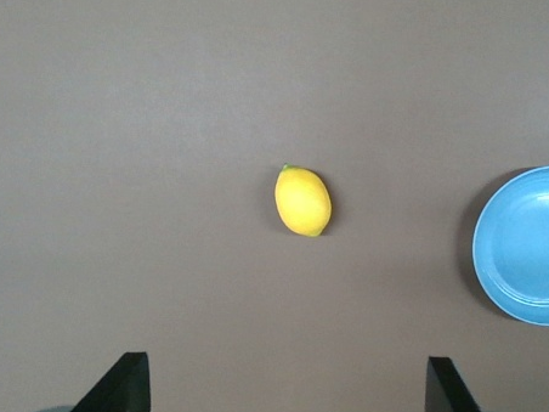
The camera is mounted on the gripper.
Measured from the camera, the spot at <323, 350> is 625 mm away.
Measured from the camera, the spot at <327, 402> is 632 mm away.
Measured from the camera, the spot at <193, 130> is 616 mm away.
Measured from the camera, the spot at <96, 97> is 630 mm away.
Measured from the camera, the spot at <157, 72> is 614 mm away.
